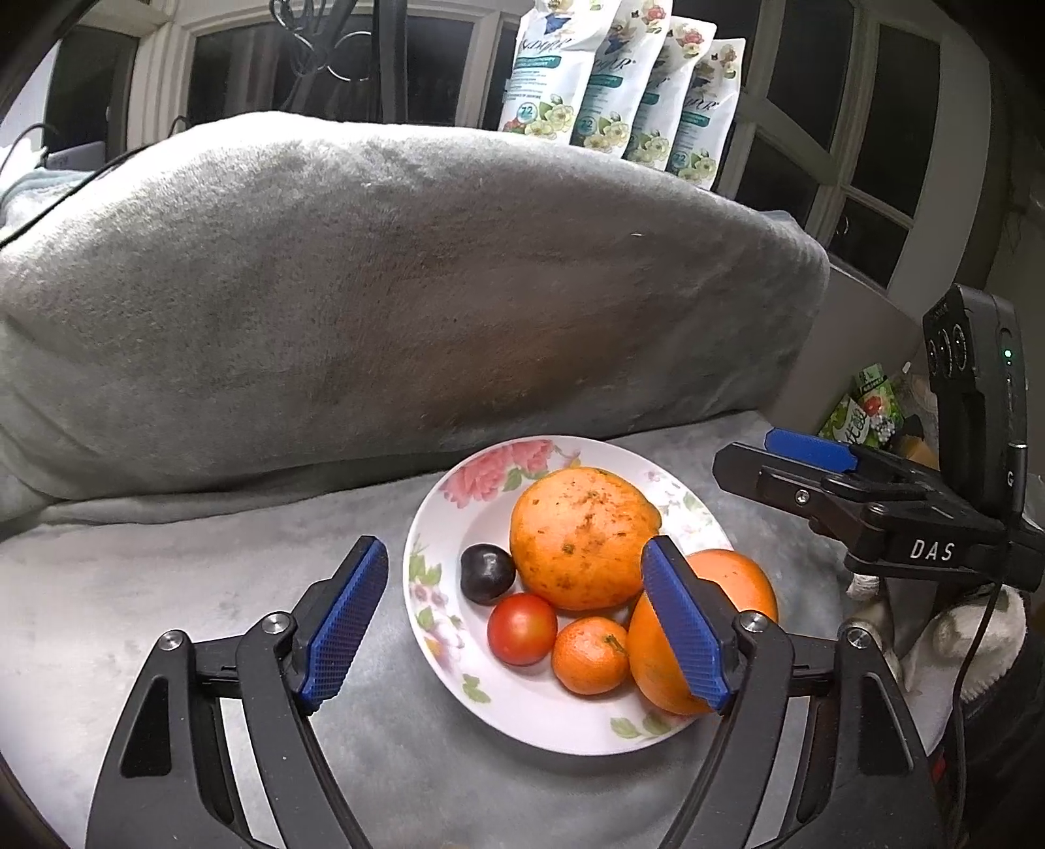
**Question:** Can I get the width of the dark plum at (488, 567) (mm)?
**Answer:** Best guess: 26 mm.

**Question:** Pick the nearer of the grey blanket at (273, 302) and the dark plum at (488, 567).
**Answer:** Going with the grey blanket.

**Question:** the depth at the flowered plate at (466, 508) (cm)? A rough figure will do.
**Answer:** The flowered plate at (466, 508) sits about 21 cm away.

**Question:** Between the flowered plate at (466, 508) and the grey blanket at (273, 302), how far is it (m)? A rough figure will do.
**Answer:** approx 0.14 m

